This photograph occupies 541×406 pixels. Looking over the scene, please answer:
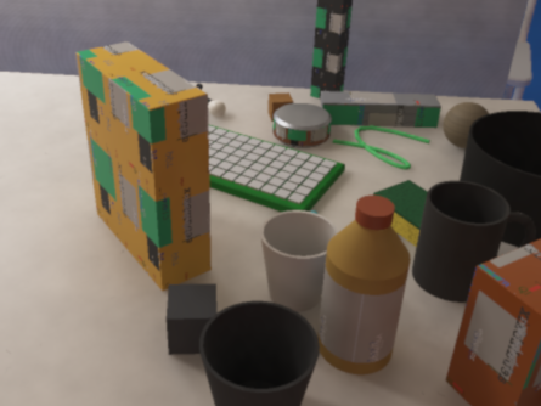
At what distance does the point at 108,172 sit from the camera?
654mm

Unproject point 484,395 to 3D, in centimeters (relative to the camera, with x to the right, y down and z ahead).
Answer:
(17.2, 15.5, 51.7)

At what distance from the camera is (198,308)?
1.817 ft

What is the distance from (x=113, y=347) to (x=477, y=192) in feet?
1.288

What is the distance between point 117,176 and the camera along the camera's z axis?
636 millimetres

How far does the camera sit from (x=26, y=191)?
0.774 metres

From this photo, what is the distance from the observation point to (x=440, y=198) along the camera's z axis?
0.655 m

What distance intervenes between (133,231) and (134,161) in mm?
98

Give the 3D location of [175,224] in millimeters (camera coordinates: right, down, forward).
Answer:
(-93, 20, 599)

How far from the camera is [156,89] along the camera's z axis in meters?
0.551

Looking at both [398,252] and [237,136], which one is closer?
[398,252]

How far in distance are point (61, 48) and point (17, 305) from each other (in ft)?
2.598

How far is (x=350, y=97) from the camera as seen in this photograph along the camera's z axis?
95.1cm

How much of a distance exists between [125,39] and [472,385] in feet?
3.183

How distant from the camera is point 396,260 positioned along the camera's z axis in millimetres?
502
